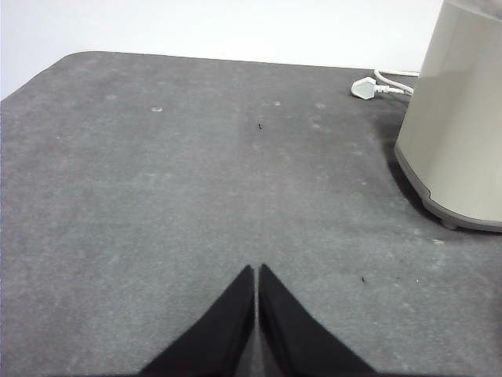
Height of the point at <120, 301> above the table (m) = 0.000
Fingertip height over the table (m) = 0.114
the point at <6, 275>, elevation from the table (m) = 0.000
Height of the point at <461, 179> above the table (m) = 0.055
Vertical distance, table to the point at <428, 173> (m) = 0.042
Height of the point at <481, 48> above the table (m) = 0.153
